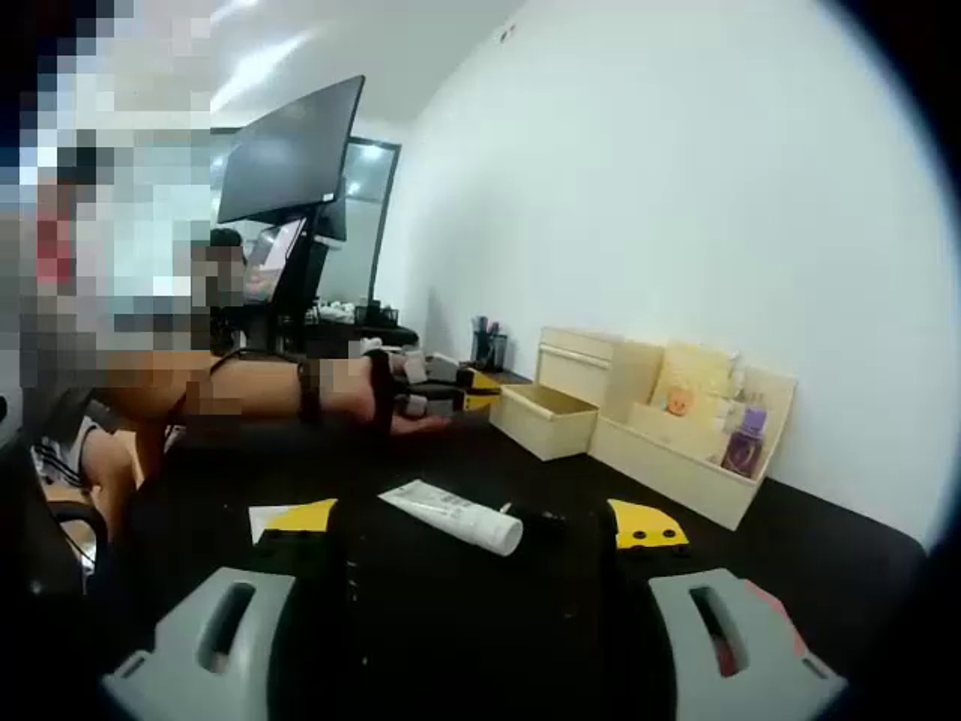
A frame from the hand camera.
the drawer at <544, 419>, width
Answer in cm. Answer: ~13.6 cm.
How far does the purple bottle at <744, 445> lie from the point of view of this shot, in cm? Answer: ~22.6 cm.
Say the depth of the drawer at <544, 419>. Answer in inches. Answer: ~13.5 in.
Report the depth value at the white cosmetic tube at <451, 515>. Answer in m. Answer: ~0.199 m.
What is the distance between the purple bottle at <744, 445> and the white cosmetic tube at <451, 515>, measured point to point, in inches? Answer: ~11.3 in.
